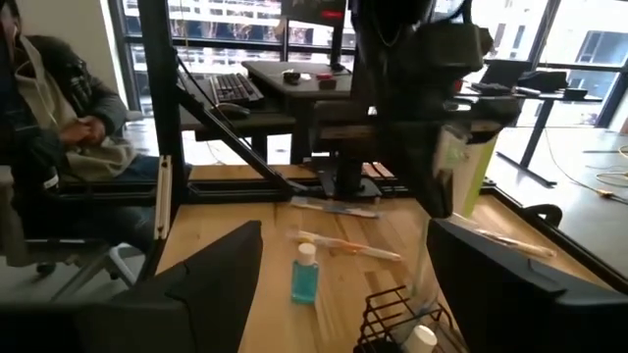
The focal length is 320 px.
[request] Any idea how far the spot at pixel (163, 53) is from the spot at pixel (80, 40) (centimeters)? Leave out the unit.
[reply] 264.3
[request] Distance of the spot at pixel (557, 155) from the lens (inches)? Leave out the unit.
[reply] 132.4
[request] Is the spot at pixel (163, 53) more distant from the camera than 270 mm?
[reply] yes
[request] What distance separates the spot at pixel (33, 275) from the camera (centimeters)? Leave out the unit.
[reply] 146.1
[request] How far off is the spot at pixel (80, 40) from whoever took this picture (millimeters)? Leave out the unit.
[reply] 2425
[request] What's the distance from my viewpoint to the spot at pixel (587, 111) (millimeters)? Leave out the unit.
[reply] 4102
